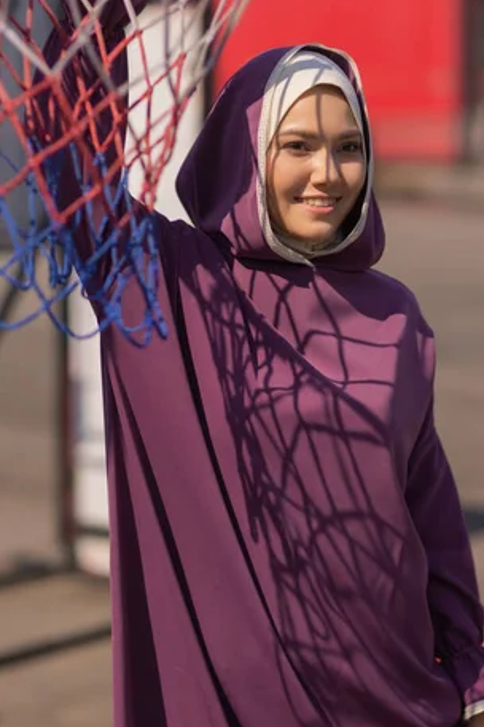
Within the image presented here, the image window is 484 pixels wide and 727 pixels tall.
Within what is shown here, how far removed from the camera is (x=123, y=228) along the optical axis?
7.99ft

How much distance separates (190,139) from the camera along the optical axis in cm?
569

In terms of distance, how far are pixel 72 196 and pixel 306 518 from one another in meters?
0.61

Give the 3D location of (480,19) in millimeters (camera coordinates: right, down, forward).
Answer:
(4787, -6899, 33189)

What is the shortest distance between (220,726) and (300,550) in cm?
30

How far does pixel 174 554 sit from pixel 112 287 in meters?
0.44

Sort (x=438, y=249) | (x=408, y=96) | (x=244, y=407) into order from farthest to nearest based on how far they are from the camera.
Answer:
(x=408, y=96)
(x=438, y=249)
(x=244, y=407)

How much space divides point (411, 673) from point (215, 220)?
2.57 feet

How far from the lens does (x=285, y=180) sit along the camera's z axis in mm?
2527

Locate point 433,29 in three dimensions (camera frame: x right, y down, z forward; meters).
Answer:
(3.15, -5.48, 27.11)

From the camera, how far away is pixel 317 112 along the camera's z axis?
251 centimetres

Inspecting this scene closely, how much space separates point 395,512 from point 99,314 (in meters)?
0.56

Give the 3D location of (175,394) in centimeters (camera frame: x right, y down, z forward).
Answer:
(-10, 5, 252)

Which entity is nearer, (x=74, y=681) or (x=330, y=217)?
(x=330, y=217)

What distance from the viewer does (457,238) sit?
56.0 feet

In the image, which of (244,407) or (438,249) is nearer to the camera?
(244,407)

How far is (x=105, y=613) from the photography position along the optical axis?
5.79 metres

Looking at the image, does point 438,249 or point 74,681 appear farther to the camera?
point 438,249

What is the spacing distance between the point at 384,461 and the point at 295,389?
0.18 m

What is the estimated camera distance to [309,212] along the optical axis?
2.54 metres

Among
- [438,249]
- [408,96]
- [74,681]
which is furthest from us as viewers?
[408,96]

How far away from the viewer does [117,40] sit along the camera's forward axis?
2.47m

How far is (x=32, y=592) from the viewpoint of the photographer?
238 inches
